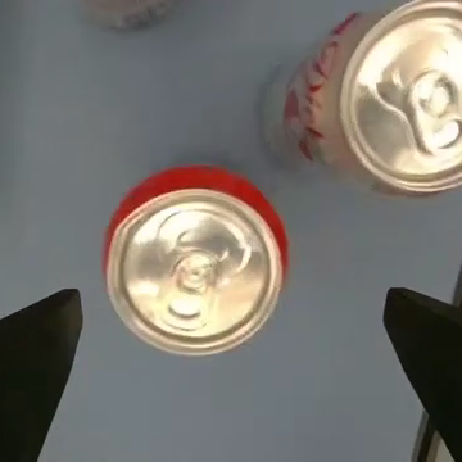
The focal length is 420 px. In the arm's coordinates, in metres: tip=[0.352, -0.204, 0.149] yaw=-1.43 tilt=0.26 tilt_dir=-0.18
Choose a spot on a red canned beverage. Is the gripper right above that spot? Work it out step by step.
Red canned beverage: at (195, 254)
Spot straight below the gripper: (217, 283)
Offset right in the image ≈ -0.008 m
Offset up in the image ≈ 0.010 m
Image right, in the arm's axes = (cos(yaw), sin(yaw)) = (cos(-1.43), sin(-1.43)) = (0.140, -0.990)
Image up, in the arm's axes = (-sin(yaw), cos(yaw)) = (0.990, 0.140)
Move = offset right × image right + offset up × image up = -0.008 × (0.140, -0.990) + 0.010 × (0.990, 0.140) = (0.009, 0.009) m
New position = tip + move = (0.352, -0.204) + (0.009, 0.009) = (0.361, -0.195) m
Length of the move = √(0.009² + 0.009²) = 0.013 m
Lined up (within 0.02 m)? 0.013 < 0.02, so yes
